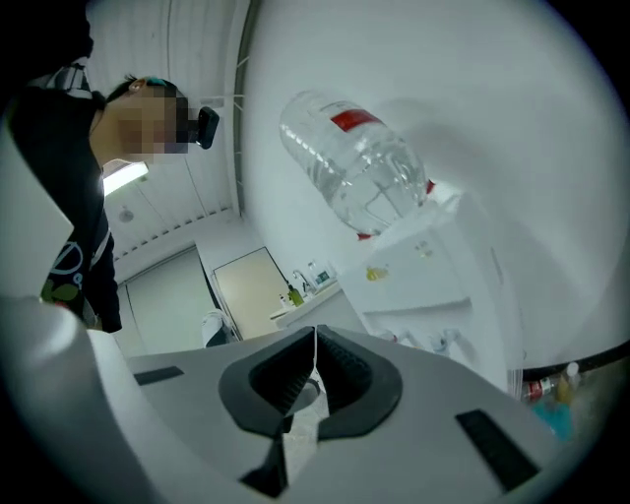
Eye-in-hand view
Which one is more in the foreground, pixel column 221, row 157 or the dispenser located at column 423, row 266?
The dispenser located at column 423, row 266
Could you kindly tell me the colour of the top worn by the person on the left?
It is mostly black.
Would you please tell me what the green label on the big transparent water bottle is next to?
The label that can be seen on the big bottle is actually red rather than green, and it sits on the bottle's clear side.
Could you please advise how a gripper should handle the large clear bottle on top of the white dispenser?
Hold it firmly but gently around its body and keep it steady, as it could be heavy and its smooth sides may slip or dent.
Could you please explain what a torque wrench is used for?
A torque wrench is used to tighten a nut or bolt to a specific torque.
Is the camera closer to pixel column 341, row 176 than to pixel column 260, row 266?
Yes
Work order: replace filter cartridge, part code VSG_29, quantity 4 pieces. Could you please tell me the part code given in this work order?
VSG_29
